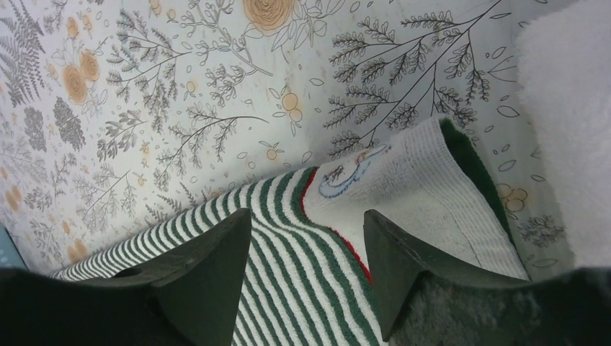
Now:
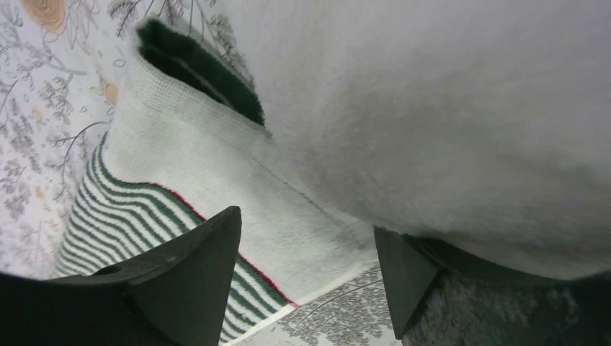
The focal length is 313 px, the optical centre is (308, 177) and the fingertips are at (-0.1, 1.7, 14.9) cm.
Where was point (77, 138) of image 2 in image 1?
[223, 121]
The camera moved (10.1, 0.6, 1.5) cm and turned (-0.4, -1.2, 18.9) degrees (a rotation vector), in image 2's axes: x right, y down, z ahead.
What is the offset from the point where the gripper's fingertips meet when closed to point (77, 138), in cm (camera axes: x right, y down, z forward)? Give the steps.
Same point in image 1: (223, 121)
Lens distortion: small
Corrected for the turn = (223, 121) rotated by (0.4, 1.2, -18.9) degrees = (216, 148)
Disparity in x = 216 - 77 = 139 px
Pixels from centre = 216 - 308 = -92 px
Depth = (focal length * move right - pixels from centre * move ahead) / disparity = (313 * 10.1 - (-92) * 1.5) / 139 = (3161.3 - (-138)) / 139 = 3299.3 / 139 = 23.7 cm
Right of the camera ≈ -17.7 cm
Down from the camera ≈ -2.9 cm
From the fingertips = (right, down, depth) - fingertips = (-17.7, -2.9, 23.7) - (-0.1, 1.7, 14.9) = (-17.6, -4.6, 8.8) cm
Between the fingers? no
